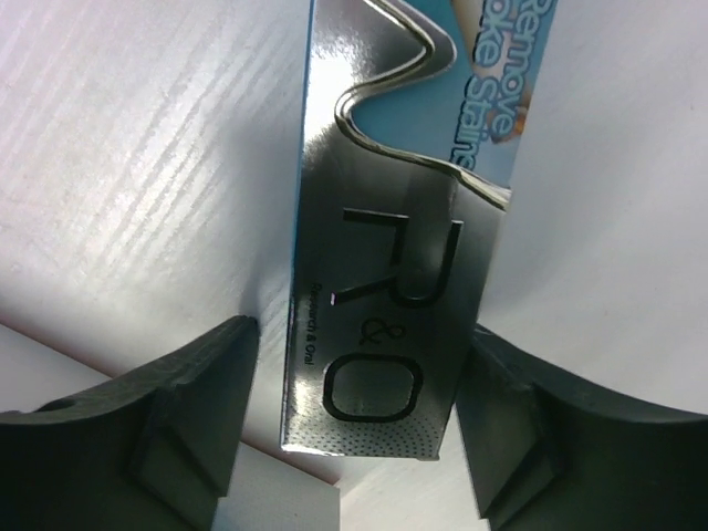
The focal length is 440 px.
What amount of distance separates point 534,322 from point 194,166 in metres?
0.13

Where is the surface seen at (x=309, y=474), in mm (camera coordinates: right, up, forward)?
(-18, -88, 182)

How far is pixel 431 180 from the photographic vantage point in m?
0.09

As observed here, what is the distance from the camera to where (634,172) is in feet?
0.44

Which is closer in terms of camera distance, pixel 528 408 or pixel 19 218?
pixel 528 408

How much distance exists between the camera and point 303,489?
17.3 cm

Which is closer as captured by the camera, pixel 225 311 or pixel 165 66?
pixel 165 66

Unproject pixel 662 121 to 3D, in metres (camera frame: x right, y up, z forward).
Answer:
(0.092, 0.042, 0.127)

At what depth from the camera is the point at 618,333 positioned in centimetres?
16.1

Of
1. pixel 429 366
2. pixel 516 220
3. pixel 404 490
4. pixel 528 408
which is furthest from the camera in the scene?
pixel 404 490

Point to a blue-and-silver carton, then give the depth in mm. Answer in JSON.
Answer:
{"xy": [387, 277], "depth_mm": 100}

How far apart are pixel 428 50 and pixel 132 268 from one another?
0.11 metres

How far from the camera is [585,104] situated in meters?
0.12

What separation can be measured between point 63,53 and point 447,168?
103mm

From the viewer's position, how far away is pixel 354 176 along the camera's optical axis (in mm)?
91

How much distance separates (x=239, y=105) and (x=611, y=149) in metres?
0.11

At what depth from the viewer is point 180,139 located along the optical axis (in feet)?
0.40

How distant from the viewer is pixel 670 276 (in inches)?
5.94
